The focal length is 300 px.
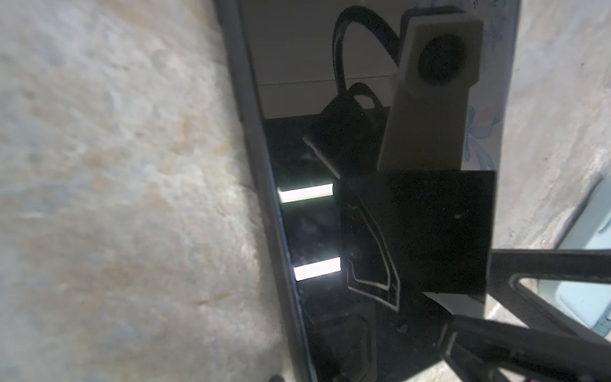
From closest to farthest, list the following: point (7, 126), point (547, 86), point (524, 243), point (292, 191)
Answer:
point (7, 126) → point (292, 191) → point (547, 86) → point (524, 243)

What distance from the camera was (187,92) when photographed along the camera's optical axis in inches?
2.50

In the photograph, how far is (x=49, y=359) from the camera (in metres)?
0.063

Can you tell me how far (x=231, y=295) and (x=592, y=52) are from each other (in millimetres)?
169

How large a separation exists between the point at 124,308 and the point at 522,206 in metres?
0.159

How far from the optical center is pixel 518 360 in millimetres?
72

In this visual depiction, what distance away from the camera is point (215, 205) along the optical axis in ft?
0.235

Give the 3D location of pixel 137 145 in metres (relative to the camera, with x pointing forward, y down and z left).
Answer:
(0.062, -0.008, 0.034)

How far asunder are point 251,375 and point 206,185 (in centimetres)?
5.8

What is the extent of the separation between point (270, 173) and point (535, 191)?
0.435 ft

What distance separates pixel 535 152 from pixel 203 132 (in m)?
0.137

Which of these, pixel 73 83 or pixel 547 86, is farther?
pixel 547 86

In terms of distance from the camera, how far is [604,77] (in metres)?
0.139

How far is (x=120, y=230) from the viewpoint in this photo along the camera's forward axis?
0.208 ft

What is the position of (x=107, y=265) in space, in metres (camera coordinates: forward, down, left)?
(0.064, 0.015, 0.043)

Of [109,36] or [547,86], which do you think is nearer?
[109,36]

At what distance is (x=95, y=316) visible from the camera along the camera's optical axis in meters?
0.065

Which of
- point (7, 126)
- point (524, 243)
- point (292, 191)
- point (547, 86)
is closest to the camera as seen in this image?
point (7, 126)

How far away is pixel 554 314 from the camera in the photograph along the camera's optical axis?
4.22 inches

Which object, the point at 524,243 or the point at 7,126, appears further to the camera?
the point at 524,243

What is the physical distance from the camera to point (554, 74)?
0.121 metres

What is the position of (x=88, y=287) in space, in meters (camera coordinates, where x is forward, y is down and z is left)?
(0.063, 0.020, 0.047)

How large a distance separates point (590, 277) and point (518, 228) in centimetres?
4.3
